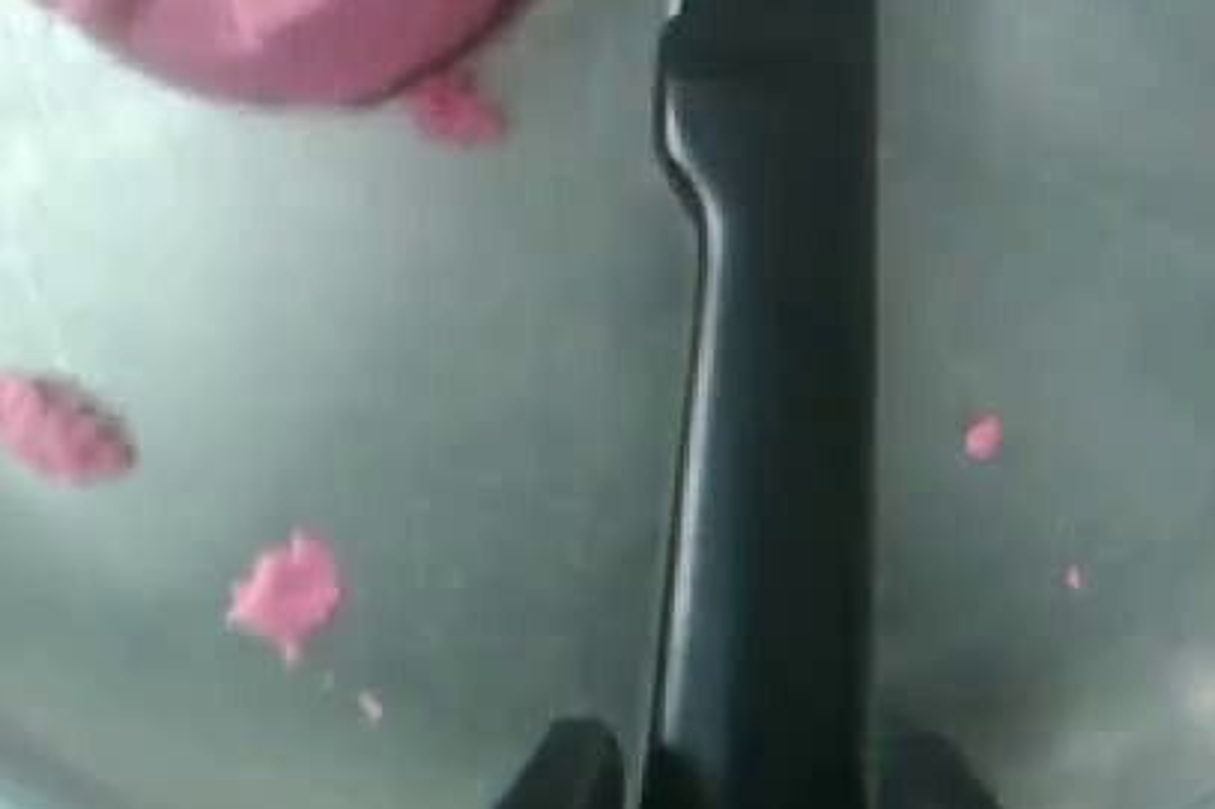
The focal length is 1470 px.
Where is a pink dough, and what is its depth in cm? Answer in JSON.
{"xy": [43, 422], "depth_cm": 17.9}
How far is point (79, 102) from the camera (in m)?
0.176
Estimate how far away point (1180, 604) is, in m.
0.178
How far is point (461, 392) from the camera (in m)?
0.178
